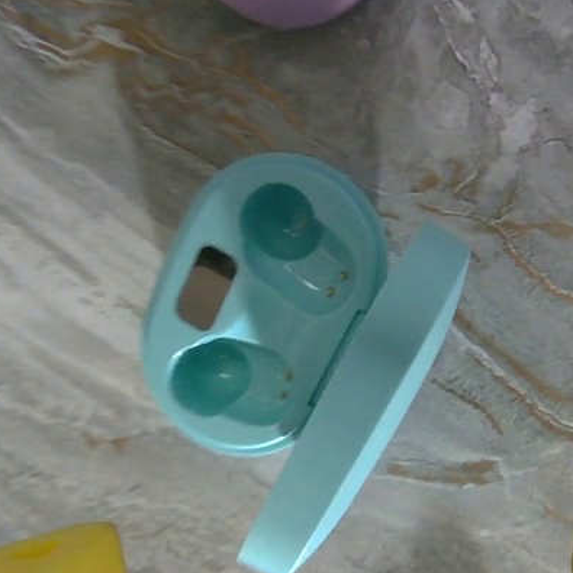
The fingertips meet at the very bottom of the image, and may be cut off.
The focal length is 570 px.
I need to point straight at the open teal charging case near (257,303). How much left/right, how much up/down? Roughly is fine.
17mm to the left; 32mm up
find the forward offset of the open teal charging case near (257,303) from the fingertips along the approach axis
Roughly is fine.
around 28mm
